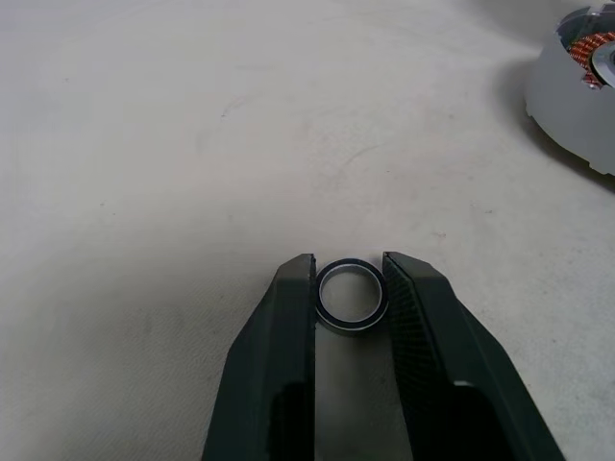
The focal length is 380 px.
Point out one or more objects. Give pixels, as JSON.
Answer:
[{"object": "small metal ring", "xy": [353, 295]}]

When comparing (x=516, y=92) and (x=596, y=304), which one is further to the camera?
(x=516, y=92)

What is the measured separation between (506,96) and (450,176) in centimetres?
5.9

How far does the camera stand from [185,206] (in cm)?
11.5

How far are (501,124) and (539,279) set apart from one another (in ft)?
0.230

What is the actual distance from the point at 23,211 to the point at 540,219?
0.157 metres

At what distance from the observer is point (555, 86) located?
0.124 m

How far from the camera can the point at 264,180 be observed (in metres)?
0.123

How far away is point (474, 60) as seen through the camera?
0.560 feet

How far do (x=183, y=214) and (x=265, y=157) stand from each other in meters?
0.034

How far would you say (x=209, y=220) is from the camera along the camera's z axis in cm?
11.2

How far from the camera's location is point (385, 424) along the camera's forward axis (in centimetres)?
8.0

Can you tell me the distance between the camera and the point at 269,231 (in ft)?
0.362

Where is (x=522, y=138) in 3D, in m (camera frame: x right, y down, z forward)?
(0.080, -0.035, 0.139)

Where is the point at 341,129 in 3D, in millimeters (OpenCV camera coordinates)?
(13, -38, 139)

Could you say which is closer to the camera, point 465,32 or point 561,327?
point 561,327

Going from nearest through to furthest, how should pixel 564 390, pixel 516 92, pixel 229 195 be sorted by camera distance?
pixel 564 390, pixel 229 195, pixel 516 92

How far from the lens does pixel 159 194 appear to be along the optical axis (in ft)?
0.385
